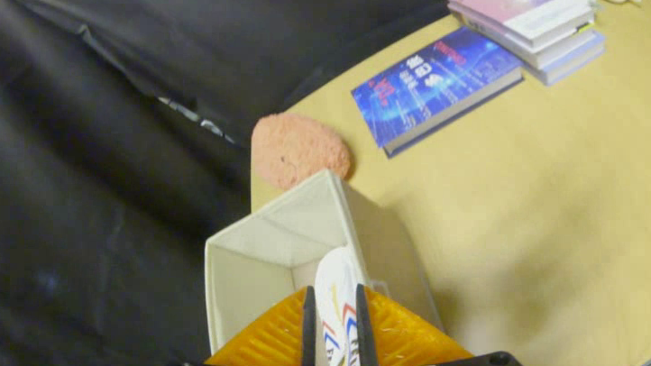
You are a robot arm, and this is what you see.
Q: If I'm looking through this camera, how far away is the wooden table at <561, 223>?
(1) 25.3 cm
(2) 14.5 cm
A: 1
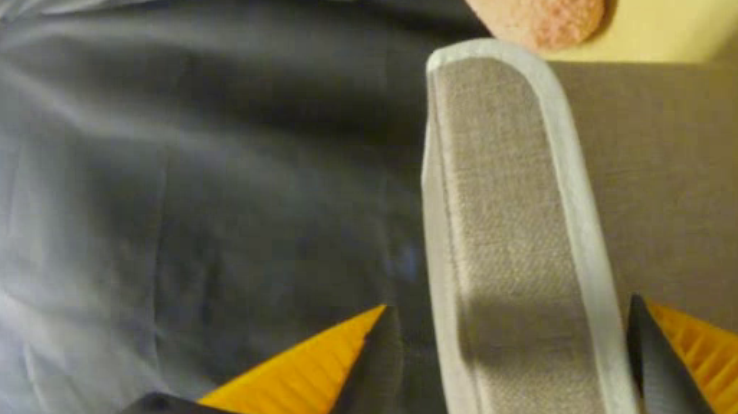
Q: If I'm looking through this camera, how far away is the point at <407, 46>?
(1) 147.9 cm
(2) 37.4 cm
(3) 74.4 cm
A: 3
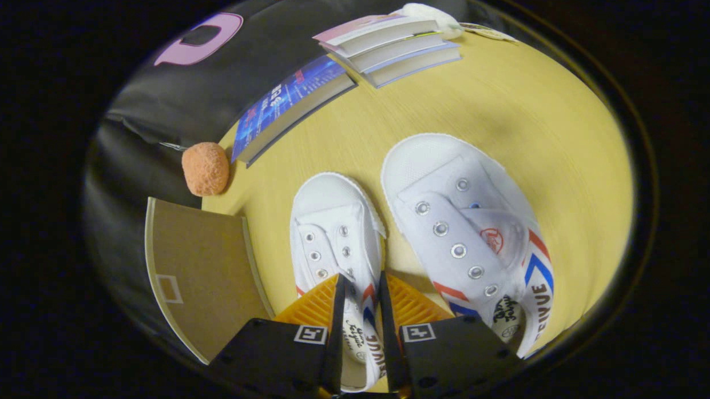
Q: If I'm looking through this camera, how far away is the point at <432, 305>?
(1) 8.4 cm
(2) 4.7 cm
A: 1
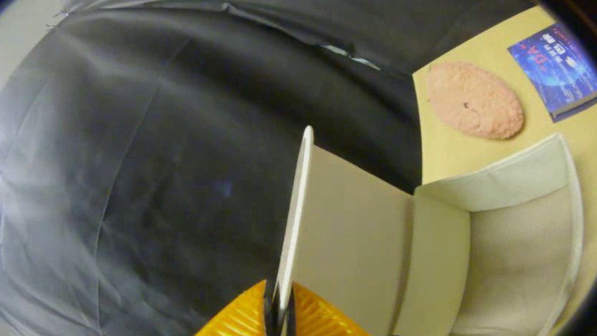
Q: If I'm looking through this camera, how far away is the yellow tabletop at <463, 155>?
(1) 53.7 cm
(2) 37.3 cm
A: 2
